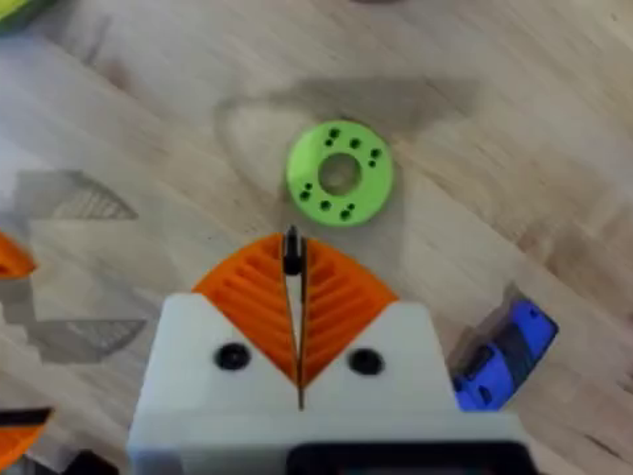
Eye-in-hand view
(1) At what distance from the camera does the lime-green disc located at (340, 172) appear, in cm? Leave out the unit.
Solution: 41.8
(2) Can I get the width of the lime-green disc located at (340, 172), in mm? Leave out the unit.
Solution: 89
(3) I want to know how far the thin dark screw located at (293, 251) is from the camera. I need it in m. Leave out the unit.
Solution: 0.182
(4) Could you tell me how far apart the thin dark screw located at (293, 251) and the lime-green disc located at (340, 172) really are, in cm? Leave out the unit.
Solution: 24.7
